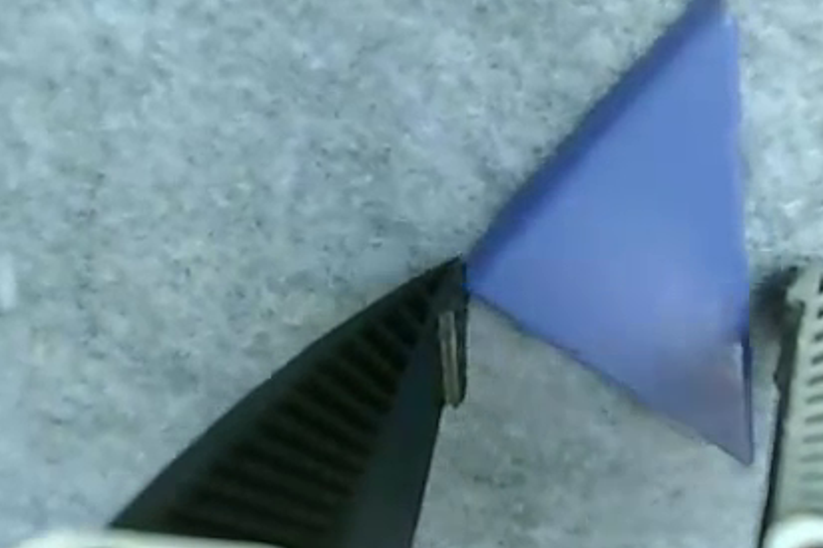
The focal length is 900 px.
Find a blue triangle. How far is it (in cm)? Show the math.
Location: (616, 256)
Endpoints: (487, 231), (742, 224)
Size in the image = √((742 - 487)² + (231 - 224)²) = 255 px
Actual size ≈ 3.0 cm
Distance = focal length · actual size / size in the image = 900 · 3.0 / 255 = 10.6 cm
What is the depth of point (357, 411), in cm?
9.9
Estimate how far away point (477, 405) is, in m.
0.130
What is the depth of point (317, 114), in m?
0.107
